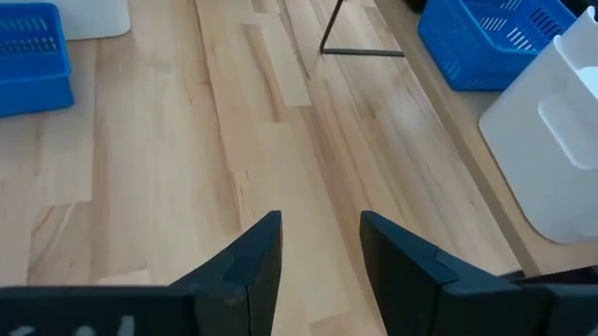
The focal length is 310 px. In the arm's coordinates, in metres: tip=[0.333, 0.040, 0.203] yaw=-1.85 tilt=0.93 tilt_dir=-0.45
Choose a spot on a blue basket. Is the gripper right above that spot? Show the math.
Blue basket: at (484, 35)
Going straight down, the gripper lands at: (257, 307)
Gap right in the picture ≈ 0.145 m
Gap up in the picture ≈ 0.177 m
Picture right, in the arm's axes = (cos(yaw), sin(yaw)) = (cos(-1.85), sin(-1.85)) = (-0.276, -0.961)
Picture up, in the arm's axes = (-sin(yaw), cos(yaw)) = (0.961, -0.276)
Move = gap right · picture right + gap up · picture up = 0.145 · (-0.276, -0.961) + 0.177 · (0.961, -0.276) = (0.130, -0.188) m
Target = tip + move = (0.333, 0.040) + (0.130, -0.188) = (0.463, -0.148) m
Length of the move = √(0.130² + (-0.188)²) = 0.229 m
Lined up (within 0.02 m)? 0.229 ≥ 0.02, so no
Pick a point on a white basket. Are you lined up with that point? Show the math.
White basket: at (538, 124)
Going straight down, the gripper lands at: (257, 307)
Gap right in the picture ≈ 0.161 m
Gap up in the picture ≈ 0.094 m
Picture right, in the arm's axes = (cos(yaw), sin(yaw)) = (cos(-1.85), sin(-1.85)) = (-0.276, -0.961)
Picture up, in the arm's axes = (-sin(yaw), cos(yaw)) = (0.961, -0.276)
Move = gap right · picture right + gap up · picture up = 0.161 · (-0.276, -0.961) + 0.094 · (0.961, -0.276) = (0.046, -0.181) m
Target = tip + move = (0.333, 0.040) + (0.046, -0.181) = (0.379, -0.141) m
Length of the move = √(0.046² + (-0.181)²) = 0.187 m
Lined up (within 0.02 m)? 0.187 ≥ 0.02, so no
